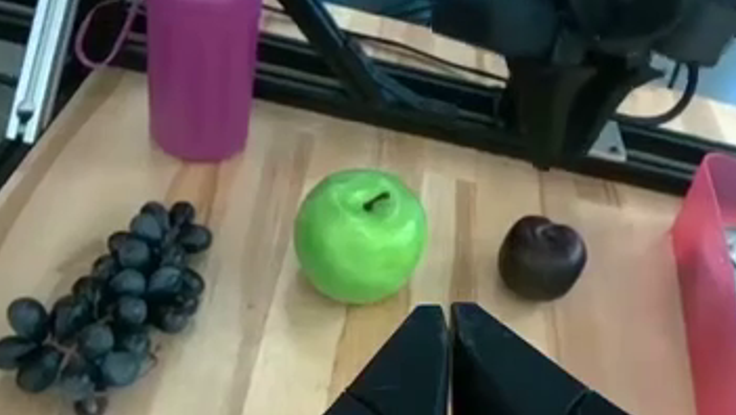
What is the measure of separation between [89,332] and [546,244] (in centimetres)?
27.4

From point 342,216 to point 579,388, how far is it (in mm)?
321

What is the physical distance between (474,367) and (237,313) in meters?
0.34

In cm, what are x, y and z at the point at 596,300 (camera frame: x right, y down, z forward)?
(16.3, 6.6, 47.7)

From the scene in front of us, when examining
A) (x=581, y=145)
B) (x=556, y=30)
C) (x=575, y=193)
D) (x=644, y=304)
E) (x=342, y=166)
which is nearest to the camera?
(x=556, y=30)

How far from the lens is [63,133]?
0.49 meters

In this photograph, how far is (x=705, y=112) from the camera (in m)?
0.70

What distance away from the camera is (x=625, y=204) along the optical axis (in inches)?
22.26

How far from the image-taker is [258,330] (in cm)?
40.5

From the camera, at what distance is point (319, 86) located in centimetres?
57.0

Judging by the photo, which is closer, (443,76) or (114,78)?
(114,78)

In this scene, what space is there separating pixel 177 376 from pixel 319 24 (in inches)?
10.99

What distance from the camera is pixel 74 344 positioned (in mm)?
342

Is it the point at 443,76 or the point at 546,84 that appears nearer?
the point at 546,84

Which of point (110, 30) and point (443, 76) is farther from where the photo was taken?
point (443, 76)

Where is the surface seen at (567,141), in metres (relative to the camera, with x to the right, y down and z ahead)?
(0.126, -0.042, 0.427)

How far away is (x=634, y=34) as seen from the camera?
35.1 centimetres

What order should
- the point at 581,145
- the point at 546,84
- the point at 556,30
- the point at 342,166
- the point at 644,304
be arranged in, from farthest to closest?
the point at 342,166, the point at 644,304, the point at 581,145, the point at 546,84, the point at 556,30

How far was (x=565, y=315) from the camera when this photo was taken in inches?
18.15

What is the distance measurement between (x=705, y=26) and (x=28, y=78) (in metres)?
0.43

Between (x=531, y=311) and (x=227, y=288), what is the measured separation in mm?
201

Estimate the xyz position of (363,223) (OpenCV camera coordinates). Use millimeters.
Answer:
(-2, 9, 393)

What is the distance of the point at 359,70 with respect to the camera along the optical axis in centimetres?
53.9
